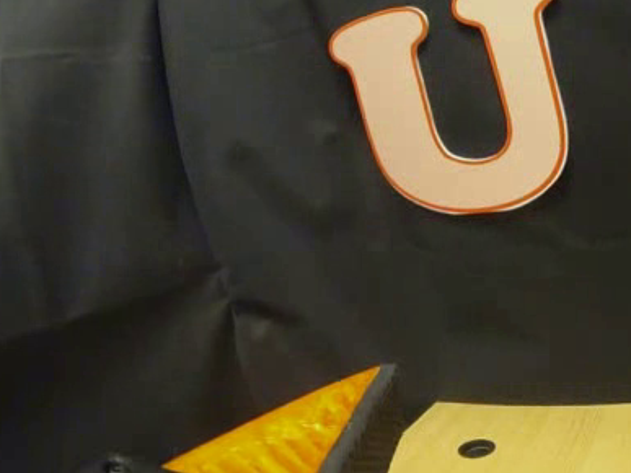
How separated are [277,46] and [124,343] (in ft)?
1.745

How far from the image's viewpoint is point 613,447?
493 millimetres

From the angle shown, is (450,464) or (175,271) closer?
(450,464)

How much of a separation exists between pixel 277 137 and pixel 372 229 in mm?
199

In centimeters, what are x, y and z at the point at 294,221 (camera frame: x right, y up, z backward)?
(-3.2, 2.4, -77.1)

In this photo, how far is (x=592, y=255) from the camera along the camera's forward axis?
0.528 meters

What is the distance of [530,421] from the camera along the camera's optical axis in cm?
61.9

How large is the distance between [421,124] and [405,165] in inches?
2.49

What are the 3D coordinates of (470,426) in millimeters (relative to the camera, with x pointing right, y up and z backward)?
(185, -303, -662)

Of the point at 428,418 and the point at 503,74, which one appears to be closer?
the point at 503,74

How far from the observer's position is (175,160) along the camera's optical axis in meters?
0.820

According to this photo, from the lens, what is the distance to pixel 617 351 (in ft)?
1.822

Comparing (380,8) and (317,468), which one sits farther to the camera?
(380,8)

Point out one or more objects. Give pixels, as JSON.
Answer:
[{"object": "black cloth booth wall", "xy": [2, 83]}]

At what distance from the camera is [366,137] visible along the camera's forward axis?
0.689 meters

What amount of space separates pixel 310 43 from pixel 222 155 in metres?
0.225

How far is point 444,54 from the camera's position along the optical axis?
564 mm

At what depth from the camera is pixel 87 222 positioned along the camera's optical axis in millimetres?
717
